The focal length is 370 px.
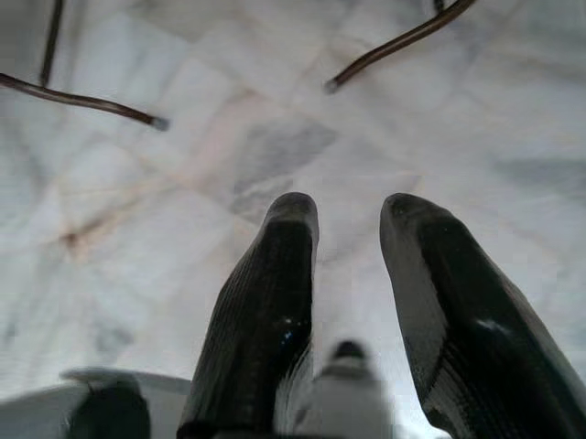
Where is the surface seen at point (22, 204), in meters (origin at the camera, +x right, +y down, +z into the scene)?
(-0.623, -0.018, 0.850)

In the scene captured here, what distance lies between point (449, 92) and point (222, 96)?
513 mm

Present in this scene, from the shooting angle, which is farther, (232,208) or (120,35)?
(120,35)

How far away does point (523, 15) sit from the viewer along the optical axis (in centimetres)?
86.0

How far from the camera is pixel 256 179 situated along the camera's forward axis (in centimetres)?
78.0

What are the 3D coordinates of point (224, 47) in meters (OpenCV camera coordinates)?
(-0.161, -0.393, 0.876)

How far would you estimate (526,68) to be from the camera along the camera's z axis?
0.84 metres

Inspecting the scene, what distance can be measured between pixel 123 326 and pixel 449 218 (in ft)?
2.62

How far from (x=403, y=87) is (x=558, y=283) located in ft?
1.61

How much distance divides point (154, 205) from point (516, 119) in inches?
32.48

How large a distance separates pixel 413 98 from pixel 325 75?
7.92 inches

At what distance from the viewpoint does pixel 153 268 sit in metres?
0.77

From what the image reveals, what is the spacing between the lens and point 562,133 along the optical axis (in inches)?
32.00

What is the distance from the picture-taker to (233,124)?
824 millimetres

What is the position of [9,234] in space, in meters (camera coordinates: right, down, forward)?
(-0.643, 0.051, 0.837)

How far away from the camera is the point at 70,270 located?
2.612ft

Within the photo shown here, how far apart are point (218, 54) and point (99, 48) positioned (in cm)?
31.7

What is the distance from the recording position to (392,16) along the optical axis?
2.796ft

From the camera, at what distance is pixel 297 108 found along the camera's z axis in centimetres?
81.4
